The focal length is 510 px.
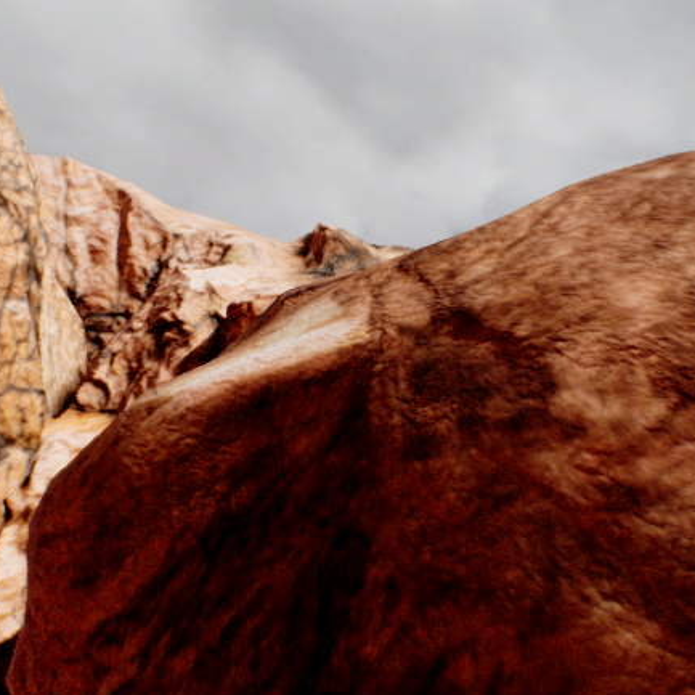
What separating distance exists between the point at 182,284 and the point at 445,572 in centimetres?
3008

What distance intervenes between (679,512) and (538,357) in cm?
86

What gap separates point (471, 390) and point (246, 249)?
35452 millimetres

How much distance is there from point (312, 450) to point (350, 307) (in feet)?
3.48

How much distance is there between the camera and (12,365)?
22031 mm

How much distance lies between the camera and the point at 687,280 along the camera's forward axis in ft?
8.58

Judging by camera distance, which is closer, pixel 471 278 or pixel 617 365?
pixel 617 365

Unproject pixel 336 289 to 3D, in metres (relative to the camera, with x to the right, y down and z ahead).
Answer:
(-0.09, -0.47, 4.20)

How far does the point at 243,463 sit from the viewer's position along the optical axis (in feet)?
11.1

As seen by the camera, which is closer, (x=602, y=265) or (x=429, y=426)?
(x=429, y=426)

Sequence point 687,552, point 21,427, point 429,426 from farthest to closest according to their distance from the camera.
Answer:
point 21,427 > point 429,426 > point 687,552

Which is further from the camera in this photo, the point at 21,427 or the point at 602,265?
the point at 21,427

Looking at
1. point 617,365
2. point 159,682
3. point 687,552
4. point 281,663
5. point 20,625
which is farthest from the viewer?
point 20,625

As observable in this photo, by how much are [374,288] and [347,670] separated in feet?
7.72

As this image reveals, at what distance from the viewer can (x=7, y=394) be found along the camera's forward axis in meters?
21.9

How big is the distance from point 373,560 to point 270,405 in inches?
46.9

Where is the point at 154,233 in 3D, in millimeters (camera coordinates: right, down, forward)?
(-14021, -8290, 37476)

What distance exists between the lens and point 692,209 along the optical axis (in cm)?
327

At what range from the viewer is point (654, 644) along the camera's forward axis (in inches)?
72.2

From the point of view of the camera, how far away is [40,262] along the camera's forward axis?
988 inches

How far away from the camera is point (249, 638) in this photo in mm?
2948

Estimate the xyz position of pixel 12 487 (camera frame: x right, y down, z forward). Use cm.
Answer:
(-1444, 602, 2223)

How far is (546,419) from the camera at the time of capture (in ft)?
7.34
